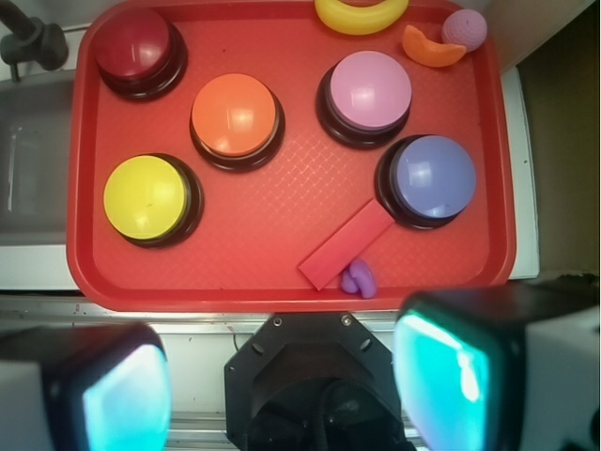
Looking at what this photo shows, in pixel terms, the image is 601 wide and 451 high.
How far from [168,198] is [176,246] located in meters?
0.053

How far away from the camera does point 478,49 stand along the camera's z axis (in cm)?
29.0

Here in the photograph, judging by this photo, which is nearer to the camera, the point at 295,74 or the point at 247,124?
the point at 247,124

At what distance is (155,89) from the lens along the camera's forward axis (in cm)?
28.1

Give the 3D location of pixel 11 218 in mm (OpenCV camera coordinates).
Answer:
(-279, -12, 294)

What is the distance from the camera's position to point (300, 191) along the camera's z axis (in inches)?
11.31

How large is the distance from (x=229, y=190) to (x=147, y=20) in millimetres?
168

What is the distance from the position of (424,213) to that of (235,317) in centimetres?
18.8

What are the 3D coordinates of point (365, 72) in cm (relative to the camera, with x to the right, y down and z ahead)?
(6.9, -13.5, 26.1)

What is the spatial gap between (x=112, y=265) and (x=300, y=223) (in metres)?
0.177

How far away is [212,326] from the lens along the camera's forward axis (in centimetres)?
28.0

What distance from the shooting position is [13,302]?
0.282 m

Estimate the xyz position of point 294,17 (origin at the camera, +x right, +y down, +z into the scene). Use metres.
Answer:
(0.009, -0.211, 0.297)

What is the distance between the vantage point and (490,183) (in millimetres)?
285

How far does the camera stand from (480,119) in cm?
29.2

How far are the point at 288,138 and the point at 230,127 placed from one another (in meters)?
0.060

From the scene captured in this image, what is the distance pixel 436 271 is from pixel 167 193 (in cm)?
24.8

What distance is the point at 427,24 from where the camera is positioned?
0.297m

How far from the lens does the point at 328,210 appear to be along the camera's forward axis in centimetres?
28.6

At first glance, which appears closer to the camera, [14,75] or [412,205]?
[412,205]

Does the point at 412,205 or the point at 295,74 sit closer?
the point at 412,205
